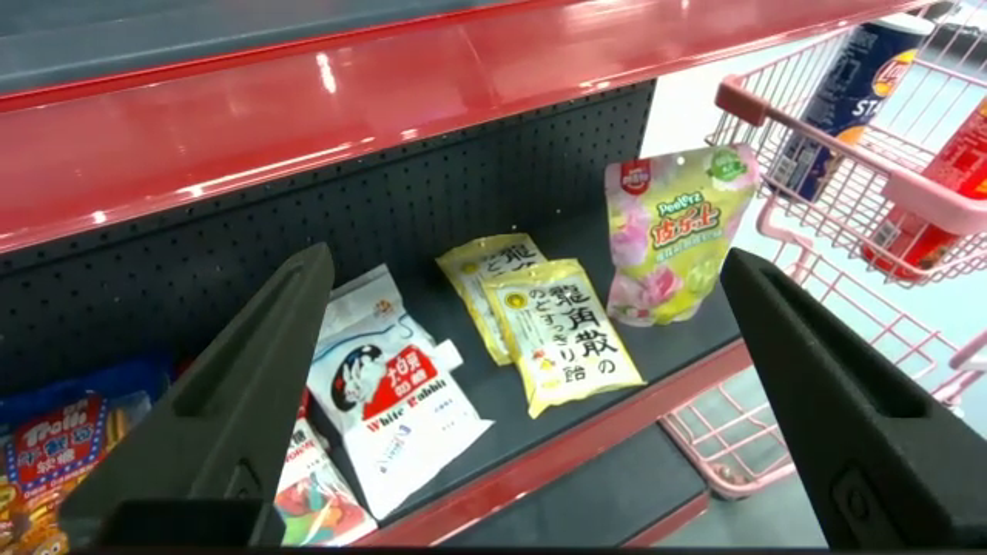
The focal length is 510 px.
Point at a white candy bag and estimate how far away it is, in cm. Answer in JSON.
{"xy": [398, 409], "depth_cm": 49.6}
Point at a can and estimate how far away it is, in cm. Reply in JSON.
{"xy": [865, 74], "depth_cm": 52.4}
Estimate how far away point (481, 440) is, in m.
0.506
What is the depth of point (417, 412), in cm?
49.9
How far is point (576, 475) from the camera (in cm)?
89.3
